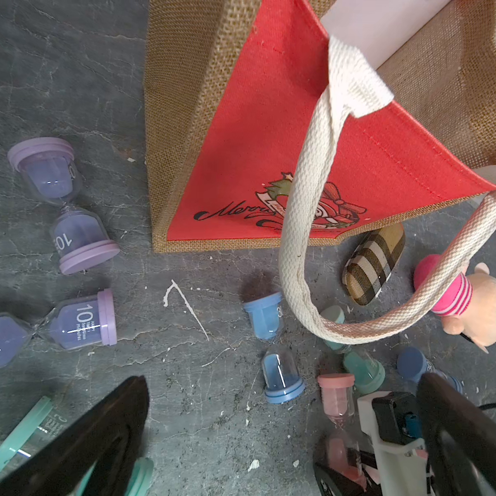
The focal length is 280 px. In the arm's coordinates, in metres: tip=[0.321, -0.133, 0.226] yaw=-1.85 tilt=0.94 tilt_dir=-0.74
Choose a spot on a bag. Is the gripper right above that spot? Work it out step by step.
Bag: pixel (273, 141)
Spot straight below the gripper: (167, 360)
Gap right in the image ≈ 0.018 m
Gap up in the image ≈ 0.130 m
Image right, in the arm's axes = (cos(yaw), sin(yaw)) = (cos(-1.85), sin(-1.85)) = (-0.276, -0.961)
Image up, in the arm's axes = (-sin(yaw), cos(yaw)) = (0.961, -0.276)
Move = gap right × image right + gap up × image up = 0.018 × (-0.276, -0.961) + 0.130 × (0.961, -0.276) = (0.120, -0.053) m
Goal = tip + move = (0.321, -0.133) + (0.120, -0.053) = (0.441, -0.186) m
Length of the move = √(0.120² + (-0.053)²) = 0.131 m
Lined up (within 0.02 m)? 0.131 ≥ 0.02, so no
